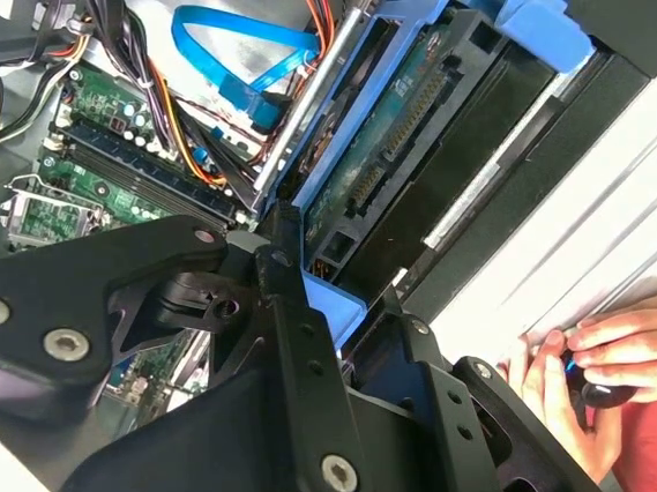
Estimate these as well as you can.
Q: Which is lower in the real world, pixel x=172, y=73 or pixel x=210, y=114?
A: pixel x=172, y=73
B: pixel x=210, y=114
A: A
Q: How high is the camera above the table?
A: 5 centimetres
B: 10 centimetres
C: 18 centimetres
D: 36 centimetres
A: D
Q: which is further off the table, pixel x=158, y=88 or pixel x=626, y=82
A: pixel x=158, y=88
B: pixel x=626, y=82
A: B
